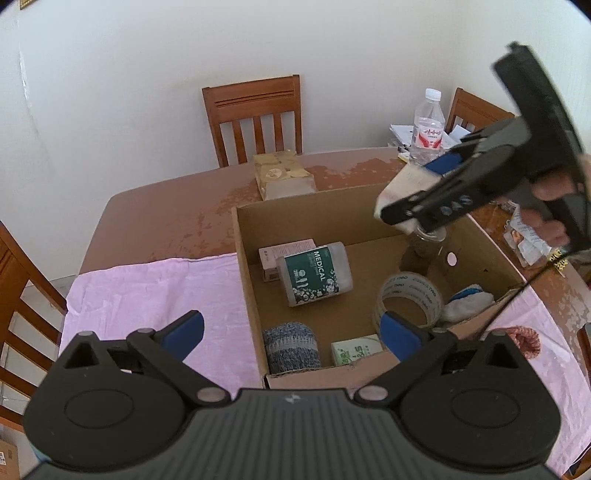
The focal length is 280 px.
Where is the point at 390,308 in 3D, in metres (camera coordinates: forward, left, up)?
(0.329, -0.124, -0.077)

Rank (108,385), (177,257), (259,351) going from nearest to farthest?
(108,385) → (259,351) → (177,257)

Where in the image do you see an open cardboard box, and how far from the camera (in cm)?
(248,281), 25.6 cm

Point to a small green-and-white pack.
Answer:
(357, 353)

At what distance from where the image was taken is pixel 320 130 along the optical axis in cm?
114.5

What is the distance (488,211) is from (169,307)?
24.83 inches

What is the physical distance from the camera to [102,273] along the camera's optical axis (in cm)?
38.0

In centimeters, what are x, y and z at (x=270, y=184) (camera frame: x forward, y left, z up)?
(46.7, 3.8, 10.9)

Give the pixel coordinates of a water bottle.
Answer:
(429, 127)

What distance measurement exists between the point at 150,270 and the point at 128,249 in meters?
0.091

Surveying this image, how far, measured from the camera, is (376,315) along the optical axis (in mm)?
302

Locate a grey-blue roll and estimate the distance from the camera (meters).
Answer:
(292, 347), 0.255 meters

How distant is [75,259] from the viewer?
1.181m

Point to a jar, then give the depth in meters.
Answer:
(425, 246), 0.306 meters

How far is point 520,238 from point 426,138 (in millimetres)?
264

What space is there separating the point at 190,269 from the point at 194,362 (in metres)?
0.148

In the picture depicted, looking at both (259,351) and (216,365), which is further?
(216,365)

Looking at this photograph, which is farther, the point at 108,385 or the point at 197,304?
the point at 197,304

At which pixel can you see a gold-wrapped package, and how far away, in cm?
(283, 177), 46.8 cm

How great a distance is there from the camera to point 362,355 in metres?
0.267

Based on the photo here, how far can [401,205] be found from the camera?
20.2 cm

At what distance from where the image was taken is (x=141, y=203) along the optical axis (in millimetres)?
530

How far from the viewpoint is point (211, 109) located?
0.892 m
